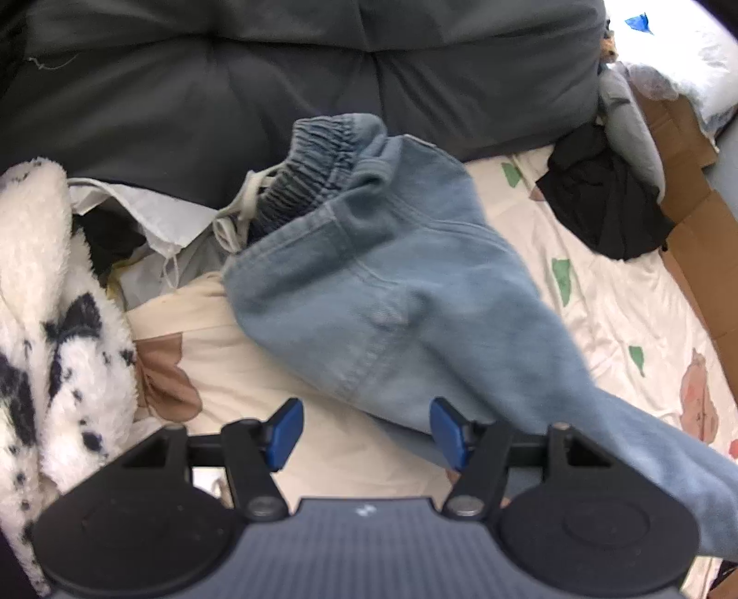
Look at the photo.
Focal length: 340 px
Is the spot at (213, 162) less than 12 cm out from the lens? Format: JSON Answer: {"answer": false}
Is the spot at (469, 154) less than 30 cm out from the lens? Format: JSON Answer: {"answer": false}
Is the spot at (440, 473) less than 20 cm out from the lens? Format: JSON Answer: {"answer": false}
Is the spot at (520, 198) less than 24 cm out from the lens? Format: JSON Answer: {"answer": false}
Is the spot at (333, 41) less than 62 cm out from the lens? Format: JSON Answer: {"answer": true}
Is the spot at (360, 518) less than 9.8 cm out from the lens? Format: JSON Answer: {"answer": true}
